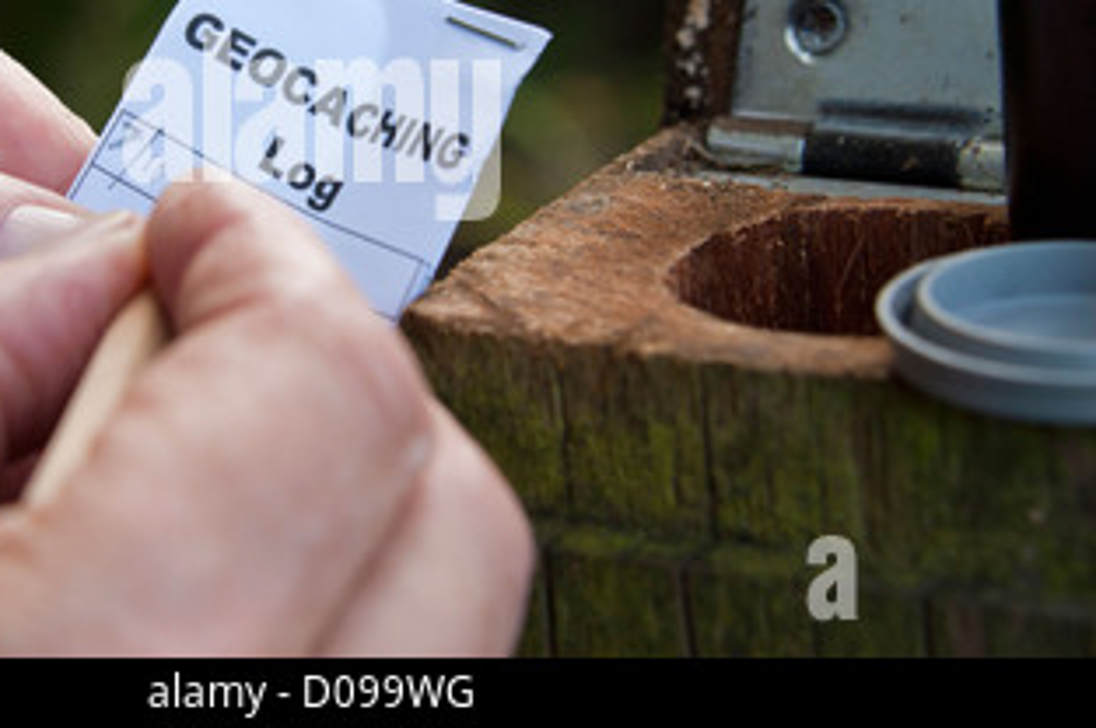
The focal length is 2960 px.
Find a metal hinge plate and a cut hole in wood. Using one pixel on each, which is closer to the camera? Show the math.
Metal hinge plate: at (866, 71), depth ≈ 36.9 cm
Cut hole in wood: at (821, 264), depth ≈ 32.7 cm
Depths: 32.7 < 36.9
Answer: cut hole in wood
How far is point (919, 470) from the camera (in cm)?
27.4
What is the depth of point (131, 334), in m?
0.275
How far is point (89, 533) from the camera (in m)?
0.243
